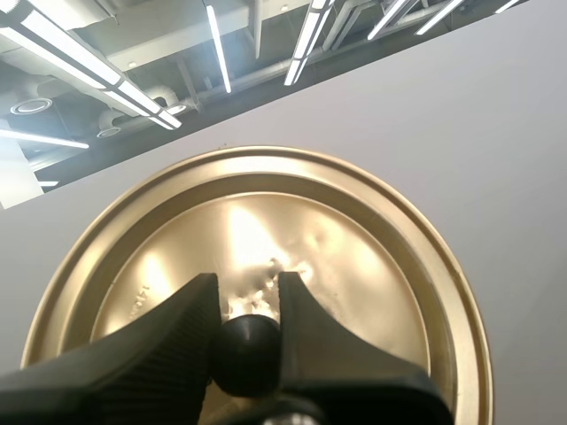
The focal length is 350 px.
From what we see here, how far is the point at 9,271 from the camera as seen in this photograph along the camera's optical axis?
0.43 metres

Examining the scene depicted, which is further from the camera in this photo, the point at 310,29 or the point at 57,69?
the point at 310,29

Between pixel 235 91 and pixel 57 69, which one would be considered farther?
pixel 235 91

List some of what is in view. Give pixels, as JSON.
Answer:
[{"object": "lid", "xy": [267, 222]}]

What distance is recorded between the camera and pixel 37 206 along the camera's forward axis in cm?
43.0

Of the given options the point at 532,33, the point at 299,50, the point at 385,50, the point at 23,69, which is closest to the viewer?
the point at 532,33

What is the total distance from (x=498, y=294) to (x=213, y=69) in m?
4.15

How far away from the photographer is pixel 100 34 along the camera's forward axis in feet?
8.75

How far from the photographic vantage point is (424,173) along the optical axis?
1.594 feet

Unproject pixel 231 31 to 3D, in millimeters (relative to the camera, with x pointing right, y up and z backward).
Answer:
(-697, 2166, -4110)

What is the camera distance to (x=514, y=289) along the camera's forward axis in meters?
0.52

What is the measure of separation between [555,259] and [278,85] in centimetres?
441.8

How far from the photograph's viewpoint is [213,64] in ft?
13.21

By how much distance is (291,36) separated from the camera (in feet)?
14.44

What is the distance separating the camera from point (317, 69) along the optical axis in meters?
4.75

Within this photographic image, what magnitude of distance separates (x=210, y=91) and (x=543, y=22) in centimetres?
437.1

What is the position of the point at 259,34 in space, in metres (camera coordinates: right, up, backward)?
(-0.363, 2.094, -4.057)

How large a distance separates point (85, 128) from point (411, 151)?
4.42 m
